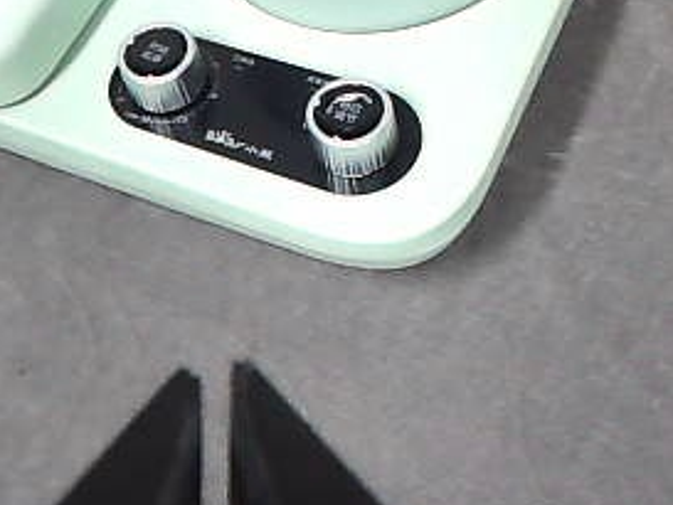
- What's the distance from my viewpoint to the surface at (43, 250) (mm)? Just the number.
= 485
- I need the actual distance from the surface at (287, 227) to the surface at (464, 40), not the on-screen one. (in mm) Just the number.
= 106
- Work out how far the surface at (637, 16) is from the surface at (43, 250). (in mm) Just the number.
= 286
- The surface at (287, 227) and the surface at (637, 16): which one is nearer to the camera?
= surface at (287, 227)
- is the camera less than 200 millimeters away from the surface at (467, 375)
= Nope.
- I want to know how far the surface at (504, 471) is from the camera. (in mm) Just the number.
= 419
